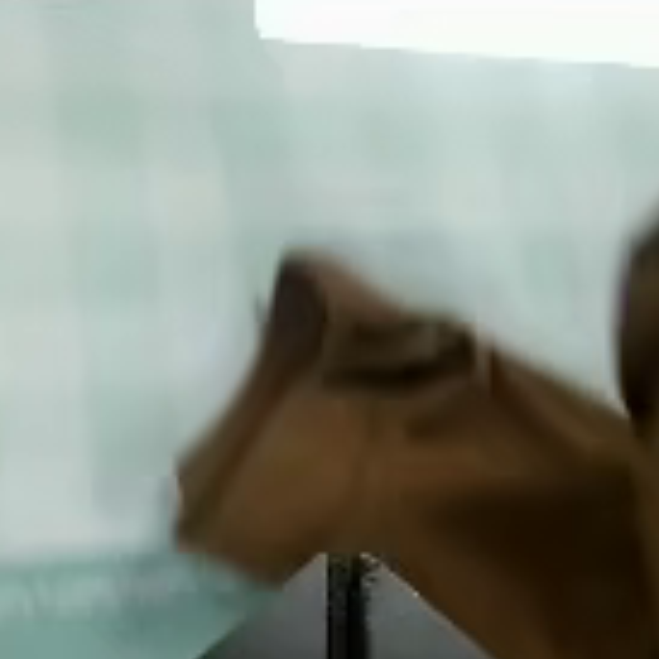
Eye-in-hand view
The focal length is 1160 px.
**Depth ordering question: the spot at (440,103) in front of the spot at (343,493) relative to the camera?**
no

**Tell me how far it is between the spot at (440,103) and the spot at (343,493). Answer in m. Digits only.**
0.225

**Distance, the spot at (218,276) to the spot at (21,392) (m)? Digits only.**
0.105

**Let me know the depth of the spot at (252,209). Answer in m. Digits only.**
0.555

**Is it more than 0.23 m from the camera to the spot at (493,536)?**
yes

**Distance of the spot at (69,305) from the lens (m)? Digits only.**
0.507

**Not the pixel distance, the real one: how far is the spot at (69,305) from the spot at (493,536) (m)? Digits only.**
0.215

